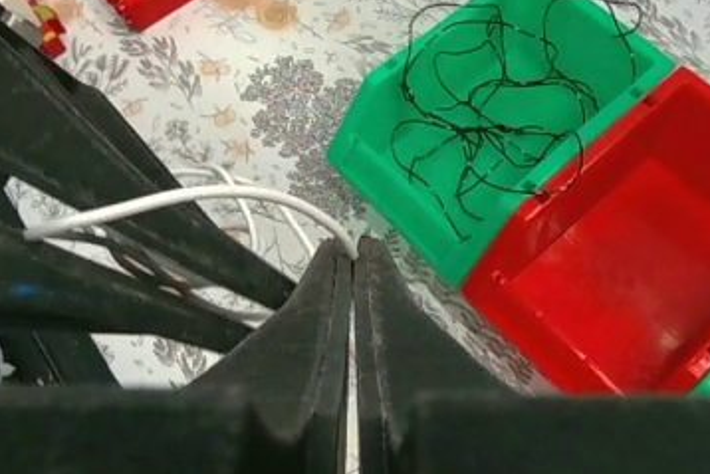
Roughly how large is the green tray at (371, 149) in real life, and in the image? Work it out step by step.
Real size ≈ 18.3 cm
Opposite edges: (381, 212), (591, 1)
Apparent size = √((591 - 381)² + (212 - 1)²) = 298 px
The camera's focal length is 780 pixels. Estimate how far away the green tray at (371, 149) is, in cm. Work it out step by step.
Depth = focal length × real size / apparent size = 780 × 18.3 / 298 = 47.9 cm
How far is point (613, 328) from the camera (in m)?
0.457
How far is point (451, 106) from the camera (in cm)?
51.3
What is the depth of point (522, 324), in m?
0.426
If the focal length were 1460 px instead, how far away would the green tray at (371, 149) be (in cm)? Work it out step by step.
Depth = focal length × real size / apparent size = 1460 × 18.3 / 298 = 89.7 cm
